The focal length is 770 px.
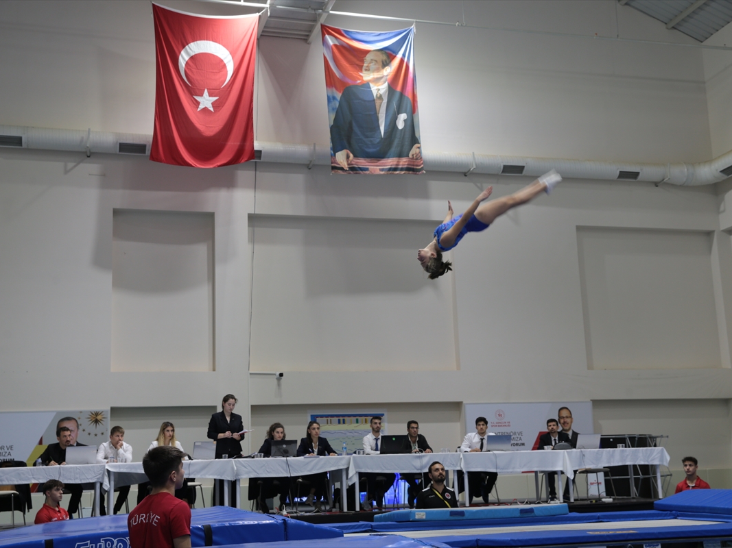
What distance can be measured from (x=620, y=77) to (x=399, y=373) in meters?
7.15

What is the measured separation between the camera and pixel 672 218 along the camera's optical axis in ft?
46.9

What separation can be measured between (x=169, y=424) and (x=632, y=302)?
8665mm

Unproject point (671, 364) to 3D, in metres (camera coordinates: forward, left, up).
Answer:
(13.96, -5.56, -1.64)

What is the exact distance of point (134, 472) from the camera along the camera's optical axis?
8.44 m

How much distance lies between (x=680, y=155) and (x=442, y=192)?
16.1 feet

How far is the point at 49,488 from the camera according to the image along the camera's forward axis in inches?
285

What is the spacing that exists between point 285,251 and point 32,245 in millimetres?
3819

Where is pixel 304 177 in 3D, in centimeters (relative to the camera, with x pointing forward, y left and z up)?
(1271, 101, 159)

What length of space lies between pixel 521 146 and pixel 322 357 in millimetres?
5222

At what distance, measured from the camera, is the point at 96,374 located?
11209mm

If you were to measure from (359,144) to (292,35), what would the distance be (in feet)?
8.65

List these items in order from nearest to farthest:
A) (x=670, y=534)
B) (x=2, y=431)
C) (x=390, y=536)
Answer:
(x=390, y=536) → (x=670, y=534) → (x=2, y=431)

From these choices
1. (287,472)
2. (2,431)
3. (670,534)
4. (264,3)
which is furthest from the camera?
(264,3)

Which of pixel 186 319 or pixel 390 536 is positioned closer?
pixel 390 536

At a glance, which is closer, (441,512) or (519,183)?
(441,512)

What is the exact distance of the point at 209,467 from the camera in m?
8.54

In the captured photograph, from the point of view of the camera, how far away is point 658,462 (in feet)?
32.7

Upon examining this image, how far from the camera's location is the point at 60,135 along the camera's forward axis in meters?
11.5

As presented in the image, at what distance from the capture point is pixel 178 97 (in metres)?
11.1

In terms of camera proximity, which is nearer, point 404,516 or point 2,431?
point 404,516

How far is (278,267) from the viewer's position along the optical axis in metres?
12.5

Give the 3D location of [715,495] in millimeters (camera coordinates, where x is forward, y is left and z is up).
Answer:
(8682, -3942, -2505)
